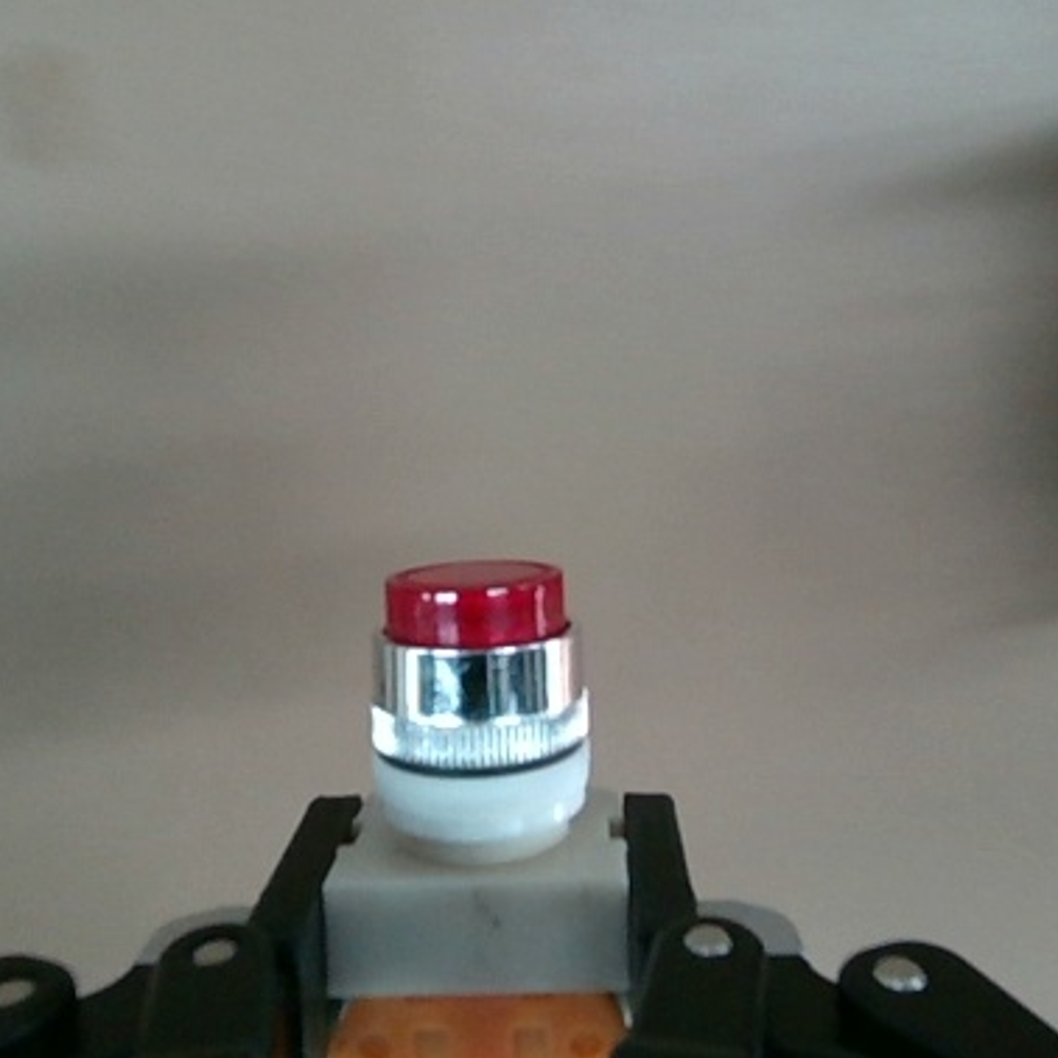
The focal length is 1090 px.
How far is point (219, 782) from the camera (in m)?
0.36
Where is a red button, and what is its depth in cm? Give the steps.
Pixel: (460, 603)
Edge pixels: (387, 604), (563, 604)
Apparent span = 563 − 387 = 176 px
Actual span ≈ 2.3 cm
Depth = focal length × actual span / apparent span = 1090 × 2.3 / 176 = 14.2 cm
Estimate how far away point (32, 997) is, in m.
0.11
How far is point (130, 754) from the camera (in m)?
0.35
